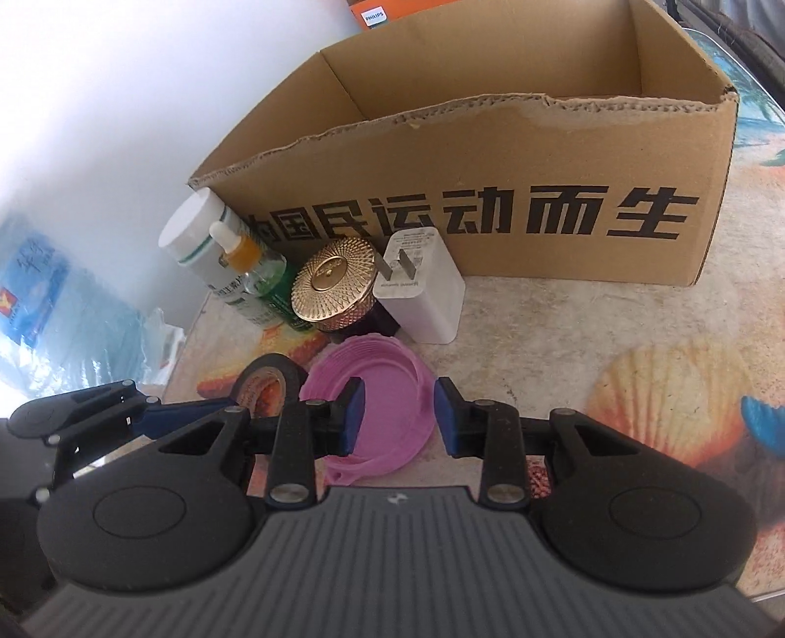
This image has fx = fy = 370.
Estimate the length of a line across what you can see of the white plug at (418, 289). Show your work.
Physical size ~ 5.6 cm
Opposite edges: (410, 335), (431, 227)
Size in the image = sqrt((431 - 410)**2 + (335 - 227)**2) = 110 px
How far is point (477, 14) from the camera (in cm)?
23.7
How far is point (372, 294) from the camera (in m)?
0.190
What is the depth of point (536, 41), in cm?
23.9
